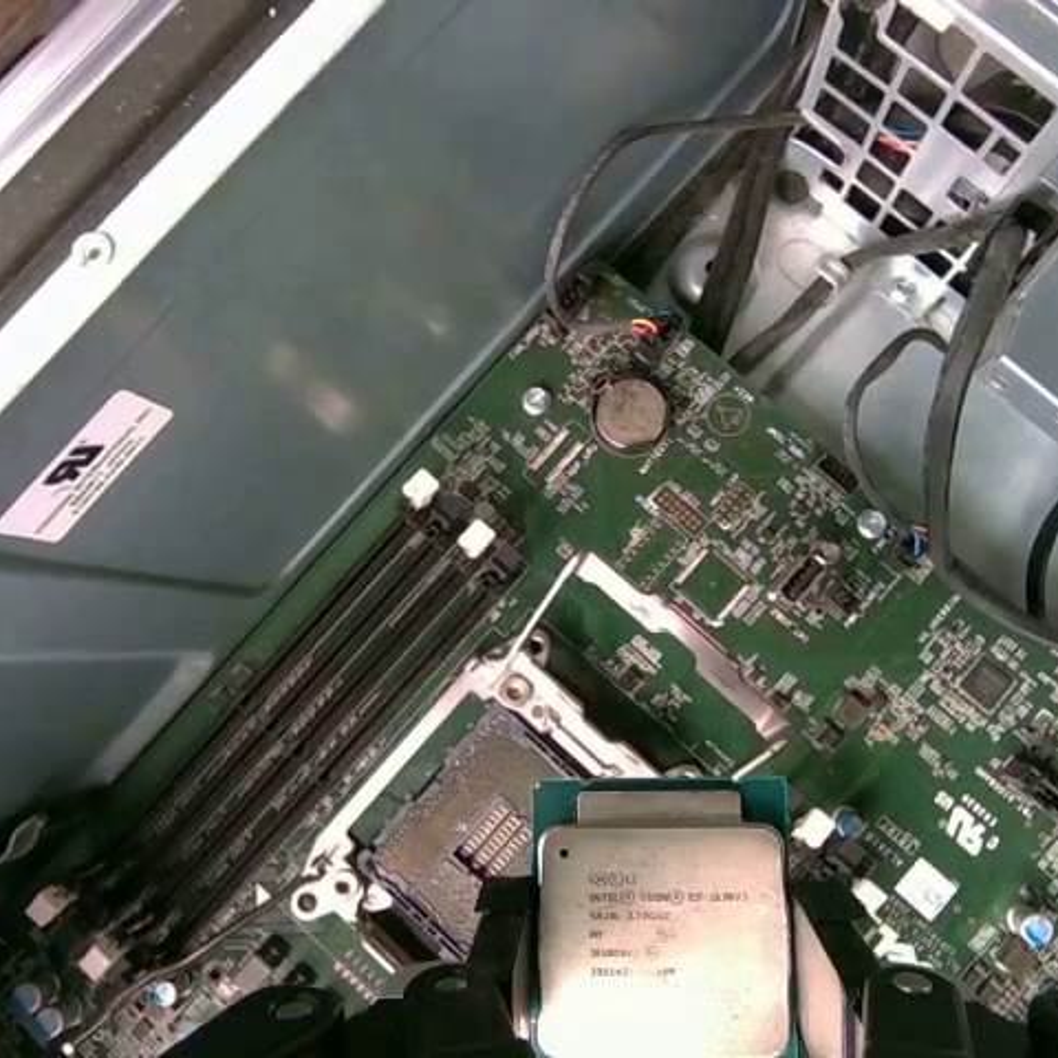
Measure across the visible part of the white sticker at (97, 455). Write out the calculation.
True size ≈ 3.0 cm
Edges: (20, 538), (148, 401)
Size in the image = √((148 - 20)² + (538 - 401)²) = 187 px
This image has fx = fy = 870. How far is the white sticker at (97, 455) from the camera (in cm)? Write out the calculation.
Distance = focal length × true size / size in the image = 870 × 3.0 / 187 = 14.0 cm
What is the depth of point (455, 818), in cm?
23.7
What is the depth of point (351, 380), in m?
0.20
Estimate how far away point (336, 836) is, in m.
0.24
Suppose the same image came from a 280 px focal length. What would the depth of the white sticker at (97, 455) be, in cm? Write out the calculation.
Distance = focal length × true size / size in the image = 280 × 3.0 / 187 = 4.5 cm
